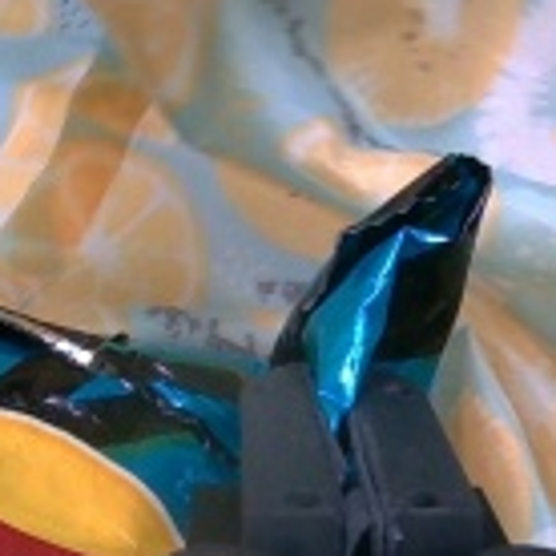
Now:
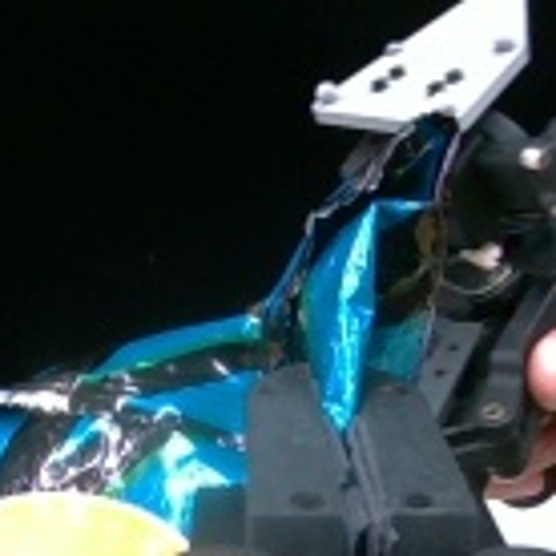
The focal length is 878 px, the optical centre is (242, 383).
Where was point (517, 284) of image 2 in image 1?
out of view
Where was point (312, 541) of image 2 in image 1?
moved
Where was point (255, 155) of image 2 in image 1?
out of view
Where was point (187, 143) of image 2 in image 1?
out of view
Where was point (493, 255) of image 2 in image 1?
out of view
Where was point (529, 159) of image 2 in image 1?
out of view
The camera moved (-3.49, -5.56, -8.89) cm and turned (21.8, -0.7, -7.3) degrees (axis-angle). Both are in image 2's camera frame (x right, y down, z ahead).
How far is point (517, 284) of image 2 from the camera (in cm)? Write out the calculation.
Match in image 1: out of view, so can't triangulate
Depth ≈ 24.8 cm
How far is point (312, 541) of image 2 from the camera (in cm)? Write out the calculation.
Match in image 1: it moved, so can't triangulate
Depth ≈ 8.2 cm
